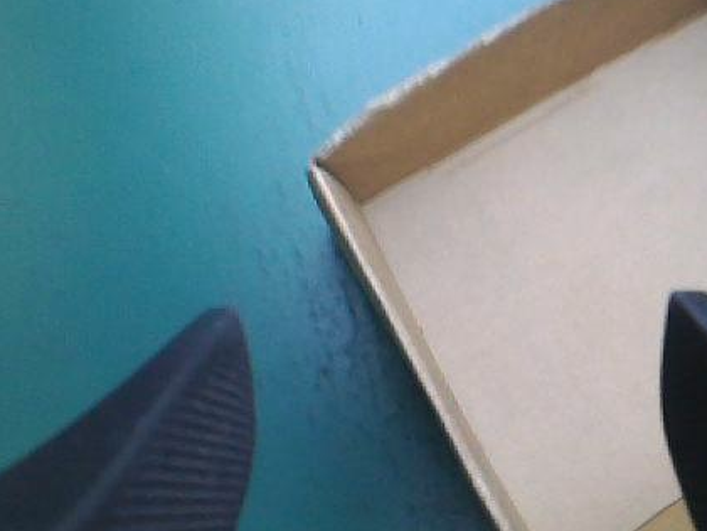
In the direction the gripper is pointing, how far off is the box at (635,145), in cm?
about 28 cm
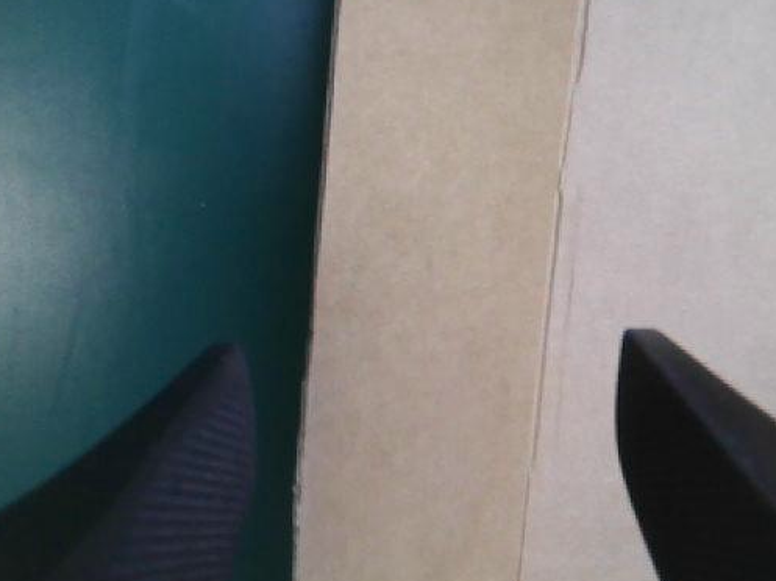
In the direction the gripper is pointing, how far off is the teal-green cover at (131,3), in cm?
about 13 cm
